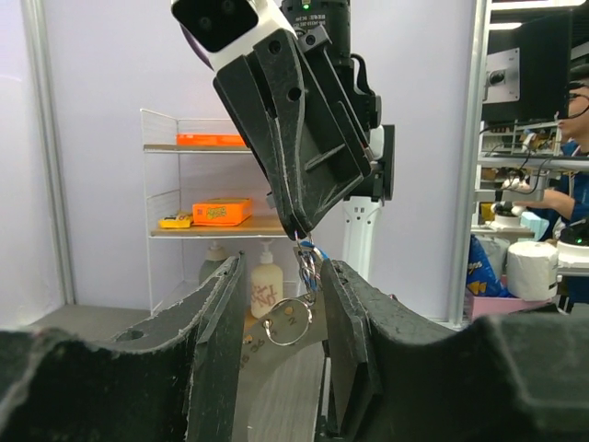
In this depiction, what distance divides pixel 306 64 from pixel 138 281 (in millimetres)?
899

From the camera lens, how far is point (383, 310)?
0.088 m

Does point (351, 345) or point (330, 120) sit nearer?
point (351, 345)

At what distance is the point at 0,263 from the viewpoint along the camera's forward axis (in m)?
0.804

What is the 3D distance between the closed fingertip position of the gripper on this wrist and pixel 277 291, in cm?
71.5

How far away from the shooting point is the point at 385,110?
0.804m

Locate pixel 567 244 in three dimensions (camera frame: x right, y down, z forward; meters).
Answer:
(0.937, 0.074, 1.229)

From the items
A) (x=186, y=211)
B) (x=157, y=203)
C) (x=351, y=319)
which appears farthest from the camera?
(x=186, y=211)

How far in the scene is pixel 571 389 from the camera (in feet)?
0.104

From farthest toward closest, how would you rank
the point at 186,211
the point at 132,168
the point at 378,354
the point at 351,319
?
the point at 132,168
the point at 186,211
the point at 351,319
the point at 378,354

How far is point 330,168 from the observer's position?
0.213 meters

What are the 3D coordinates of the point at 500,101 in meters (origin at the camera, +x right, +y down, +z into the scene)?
(0.502, -0.296, 0.876)

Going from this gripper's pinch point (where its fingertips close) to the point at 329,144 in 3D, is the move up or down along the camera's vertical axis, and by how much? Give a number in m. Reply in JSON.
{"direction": "up", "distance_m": 0.066}

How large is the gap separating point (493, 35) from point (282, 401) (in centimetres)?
91.1

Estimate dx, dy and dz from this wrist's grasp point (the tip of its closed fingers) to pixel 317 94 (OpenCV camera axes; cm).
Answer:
(1.7, -9.4, 6.5)

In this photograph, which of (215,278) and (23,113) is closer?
(215,278)

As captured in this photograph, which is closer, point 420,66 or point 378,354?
point 378,354

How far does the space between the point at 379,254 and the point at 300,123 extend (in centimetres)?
71.8

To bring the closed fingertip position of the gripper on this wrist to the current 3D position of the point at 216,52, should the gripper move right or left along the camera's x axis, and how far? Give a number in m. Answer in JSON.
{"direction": "left", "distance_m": 0.048}

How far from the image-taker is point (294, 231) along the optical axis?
0.164 m

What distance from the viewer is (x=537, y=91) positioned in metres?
0.796

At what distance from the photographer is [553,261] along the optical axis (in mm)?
808

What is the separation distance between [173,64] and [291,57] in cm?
75.5

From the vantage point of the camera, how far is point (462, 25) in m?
0.752

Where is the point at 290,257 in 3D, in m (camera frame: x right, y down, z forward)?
(-0.012, 0.085, 0.897)

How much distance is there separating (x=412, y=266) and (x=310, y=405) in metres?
0.425

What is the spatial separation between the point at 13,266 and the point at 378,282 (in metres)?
0.864
